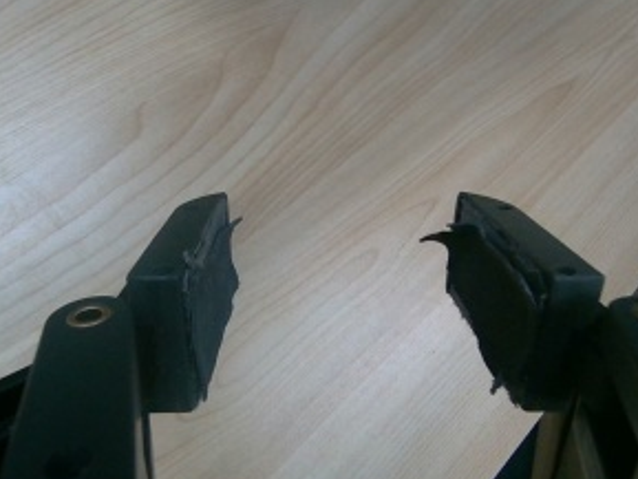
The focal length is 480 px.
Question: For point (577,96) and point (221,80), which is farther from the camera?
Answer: Point (577,96).

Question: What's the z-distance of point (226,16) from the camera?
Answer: 0.261 m.

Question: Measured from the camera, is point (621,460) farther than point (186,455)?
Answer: No.

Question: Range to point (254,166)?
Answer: 0.246 m.

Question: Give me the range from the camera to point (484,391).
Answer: 0.256 m.

